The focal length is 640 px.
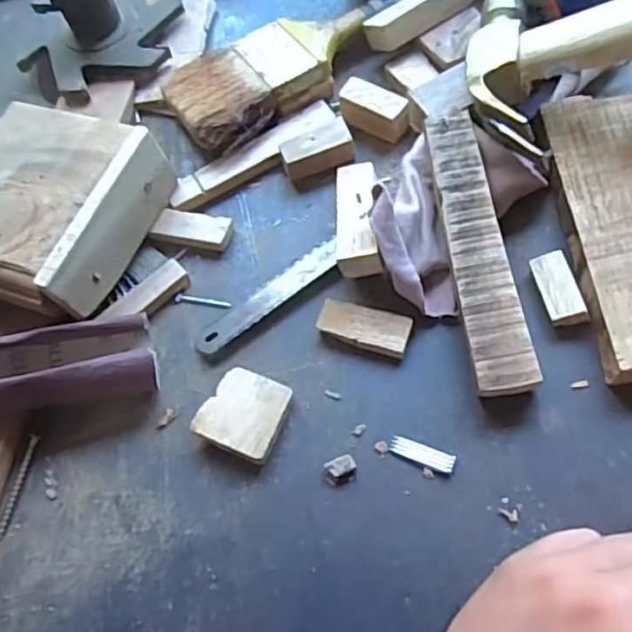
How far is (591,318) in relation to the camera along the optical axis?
307 mm

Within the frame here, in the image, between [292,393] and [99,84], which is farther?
[99,84]

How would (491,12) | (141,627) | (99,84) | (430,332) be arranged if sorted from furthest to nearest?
(99,84)
(491,12)
(430,332)
(141,627)

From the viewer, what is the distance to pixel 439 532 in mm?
282

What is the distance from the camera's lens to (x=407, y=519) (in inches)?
11.29

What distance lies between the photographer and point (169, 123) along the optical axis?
406 mm

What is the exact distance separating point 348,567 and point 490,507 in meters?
0.068

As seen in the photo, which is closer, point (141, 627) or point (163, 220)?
point (141, 627)

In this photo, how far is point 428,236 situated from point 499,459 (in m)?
0.114

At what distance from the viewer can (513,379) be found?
287 millimetres

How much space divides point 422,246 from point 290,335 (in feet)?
0.268

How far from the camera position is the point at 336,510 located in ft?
0.961

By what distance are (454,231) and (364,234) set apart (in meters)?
0.044

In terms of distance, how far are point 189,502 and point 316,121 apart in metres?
0.224

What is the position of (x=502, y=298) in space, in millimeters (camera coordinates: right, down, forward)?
(88, -8, 298)

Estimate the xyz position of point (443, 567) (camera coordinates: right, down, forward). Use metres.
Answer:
(0.055, 0.108, 0.276)

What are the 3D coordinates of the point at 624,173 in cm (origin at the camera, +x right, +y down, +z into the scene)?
(15.9, -7.3, 32.4)

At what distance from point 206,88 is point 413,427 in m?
0.227

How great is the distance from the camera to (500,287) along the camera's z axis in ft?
0.983

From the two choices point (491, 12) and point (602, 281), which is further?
point (491, 12)

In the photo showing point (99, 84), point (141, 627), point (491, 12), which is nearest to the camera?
point (141, 627)

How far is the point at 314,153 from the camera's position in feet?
1.180

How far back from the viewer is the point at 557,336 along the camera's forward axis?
31.1 centimetres
